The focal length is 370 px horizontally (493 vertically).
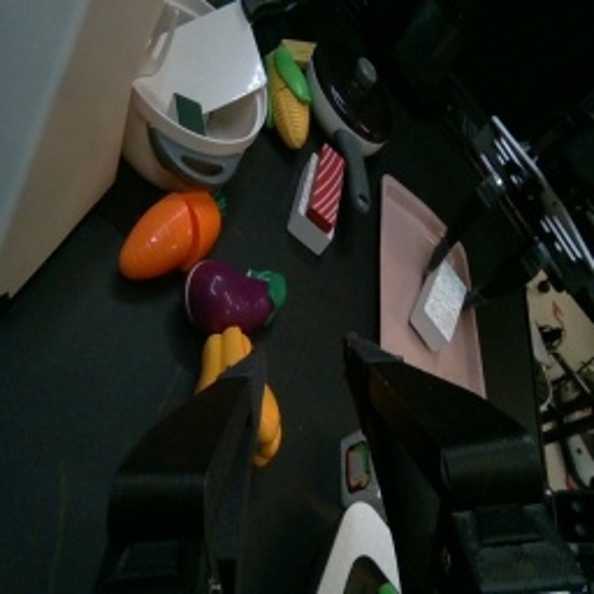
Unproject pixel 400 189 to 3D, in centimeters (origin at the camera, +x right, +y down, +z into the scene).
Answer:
(12.5, -10.2, 44.6)

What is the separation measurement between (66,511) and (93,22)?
0.554 feet

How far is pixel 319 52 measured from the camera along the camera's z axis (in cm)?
40.3

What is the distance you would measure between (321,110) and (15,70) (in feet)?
0.958

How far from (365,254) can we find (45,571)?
1.007ft

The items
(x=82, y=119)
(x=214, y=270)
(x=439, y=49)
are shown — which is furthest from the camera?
(x=439, y=49)

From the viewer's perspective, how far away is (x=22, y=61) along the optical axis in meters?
0.143

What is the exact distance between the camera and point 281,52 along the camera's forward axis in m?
0.362

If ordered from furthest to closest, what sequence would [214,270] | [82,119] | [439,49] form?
[439,49] > [214,270] > [82,119]

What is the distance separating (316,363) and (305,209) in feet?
0.330

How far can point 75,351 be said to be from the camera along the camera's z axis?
0.662 feet

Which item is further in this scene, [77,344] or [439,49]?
[439,49]

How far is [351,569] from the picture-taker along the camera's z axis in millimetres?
214

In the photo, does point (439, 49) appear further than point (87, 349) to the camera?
Yes

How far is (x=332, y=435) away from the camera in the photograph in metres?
0.275

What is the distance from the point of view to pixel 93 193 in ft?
0.744

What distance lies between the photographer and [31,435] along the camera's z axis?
17.9 cm

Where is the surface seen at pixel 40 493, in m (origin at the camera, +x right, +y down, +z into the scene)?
(-0.124, 0.070, 0.173)

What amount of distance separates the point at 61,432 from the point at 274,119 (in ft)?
0.876

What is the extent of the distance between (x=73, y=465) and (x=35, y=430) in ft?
0.073

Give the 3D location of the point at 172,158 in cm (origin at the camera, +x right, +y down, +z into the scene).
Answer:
(-7.8, -6.6, 22.6)

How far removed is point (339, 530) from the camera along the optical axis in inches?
8.62

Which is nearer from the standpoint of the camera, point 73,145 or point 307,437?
point 73,145
